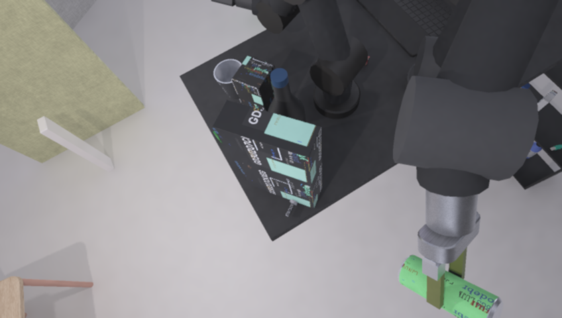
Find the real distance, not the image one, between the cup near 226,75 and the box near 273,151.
46.4 cm
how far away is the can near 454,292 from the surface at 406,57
65.7 cm
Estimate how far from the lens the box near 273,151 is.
49.1 cm
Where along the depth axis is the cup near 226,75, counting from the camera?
87.0 cm
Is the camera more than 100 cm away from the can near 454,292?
no
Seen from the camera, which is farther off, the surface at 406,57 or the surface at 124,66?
the surface at 124,66
